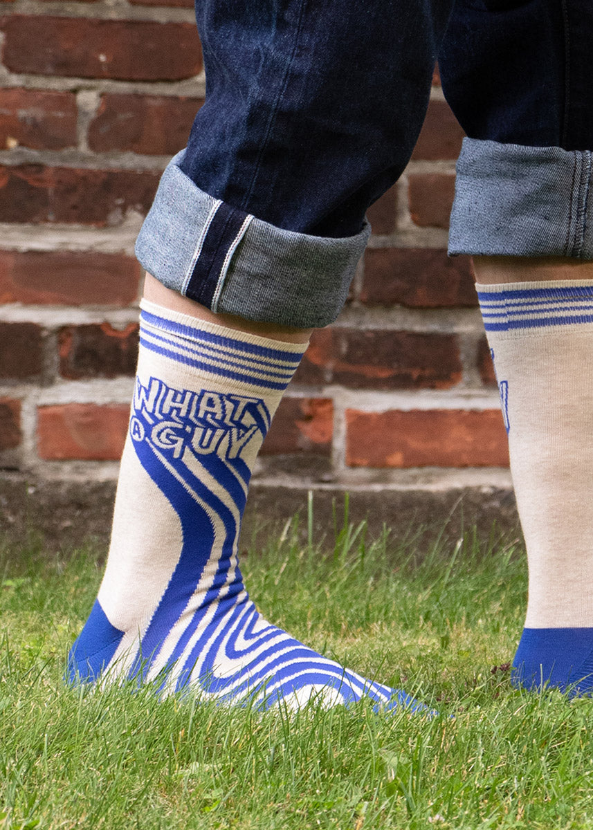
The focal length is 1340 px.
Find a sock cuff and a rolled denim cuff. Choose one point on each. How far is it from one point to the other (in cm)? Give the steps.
Sock cuff: pixel (220, 330), depth ≈ 99.5 cm
Rolled denim cuff: pixel (243, 258), depth ≈ 96.1 cm
Gap across the image ≈ 5.3 cm
Depth gap = 99.5 − 96.1 = 3.4 cm
Distance = √(gap across the image² + depth gap²) = √(5.3² + 3.4²) = 6.3 cm
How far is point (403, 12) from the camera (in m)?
0.921
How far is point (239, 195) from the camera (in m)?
0.956
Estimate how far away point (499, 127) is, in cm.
110.5
